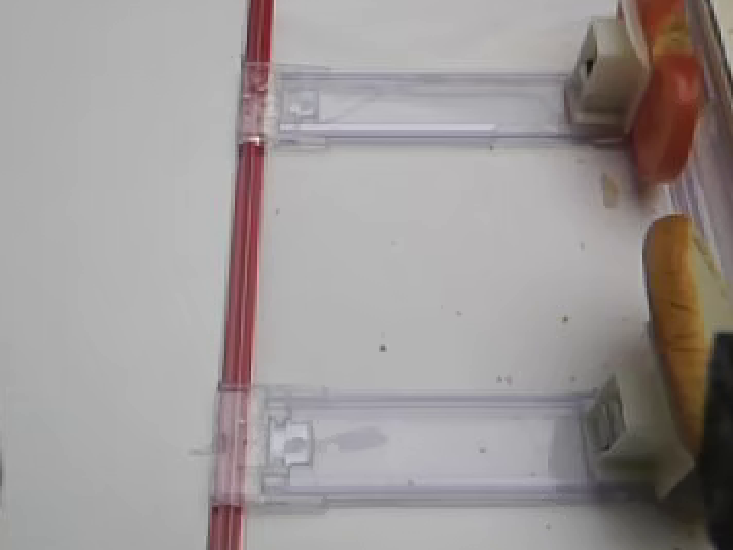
Is pixel (565,202) set back farther from the camera than pixel (495,483)?
yes

How far is pixel (602,104) from me, looking through this camera?
38.3cm

Pixel (338,458) — depth?
33.8cm

What's the camera's distance to pixel (227,11)?
42.7cm

Which of the two, pixel (629,429) or pixel (196,295), is further from the camera?
pixel (196,295)

I want to know how far pixel (495,483) is from pixel (196,295).
12.2cm

